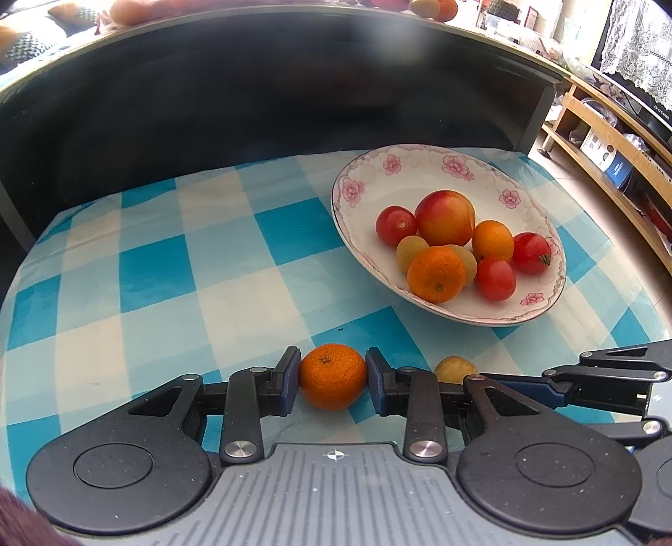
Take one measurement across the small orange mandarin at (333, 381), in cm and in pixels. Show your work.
Physical span ≈ 3.2 cm
Edge pixels: (333, 343), (333, 410)
Apparent span = 410 - 343 = 67 px
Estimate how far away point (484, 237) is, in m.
0.196
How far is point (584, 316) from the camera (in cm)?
20.0
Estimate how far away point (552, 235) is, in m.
0.206
